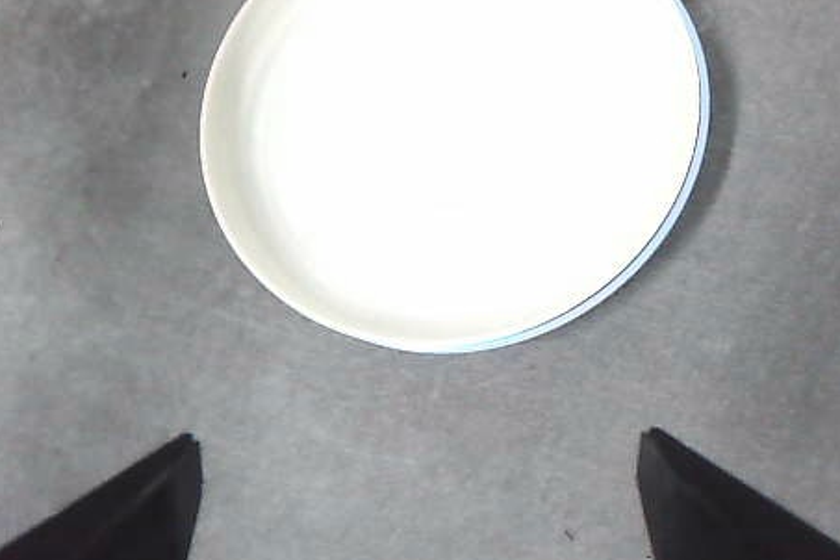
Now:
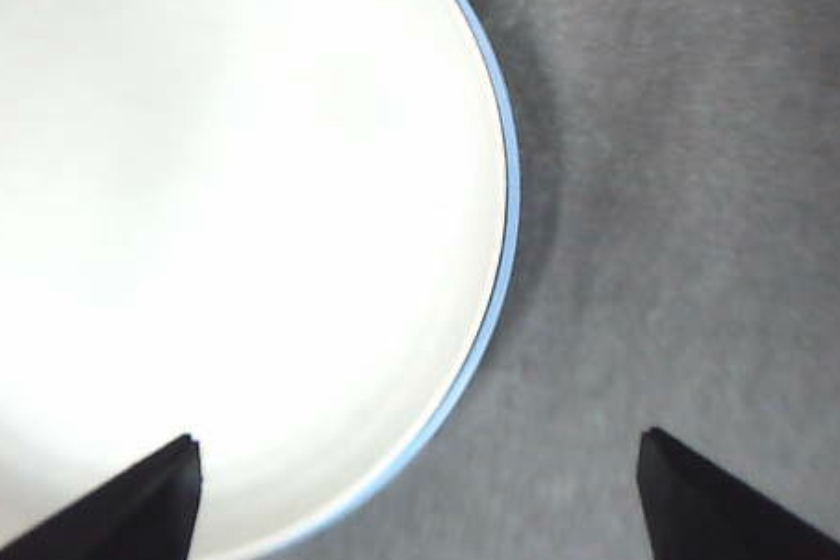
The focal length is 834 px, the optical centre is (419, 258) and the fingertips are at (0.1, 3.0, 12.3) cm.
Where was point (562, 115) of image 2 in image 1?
[738, 90]
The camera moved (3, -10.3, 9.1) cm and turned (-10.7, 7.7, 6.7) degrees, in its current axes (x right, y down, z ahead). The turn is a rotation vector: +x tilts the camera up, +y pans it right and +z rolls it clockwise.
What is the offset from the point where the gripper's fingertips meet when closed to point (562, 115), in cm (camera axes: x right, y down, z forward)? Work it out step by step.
In image 1: (738, 90)
Lens distortion: small
Corrected for the turn = (738, 90) rotated by (10.7, -7.7, -6.7) degrees = (599, -101)
Disparity in y = -101 - 115 = -216 px
Pixels from centre = -101 - 258 = -359 px
Depth = (focal length × move down - pixels from centre × move ahead) / disparity = (834 × (-10.3) - (-359) × 9.1) / (-216) = (-8590.2 - (-3266.9)) / (-216) = -5323.3 / (-216) = 24.6 cm
Right of the camera = (x - centre x) × depth / focal length = (562 - 419) × 24.6 / 834 = 4.2 cm
Down from the camera = (y - centre y) × depth / focal length = (115 - 258) × 24.6 / 834 = -4.2 cm
Offset = (right, down, depth) - fingertips = (4.2, -4.2, 24.6) - (0.1, 3.0, 12.3) = (4.1, -7.2, 12.3) cm
Between the fingers? no
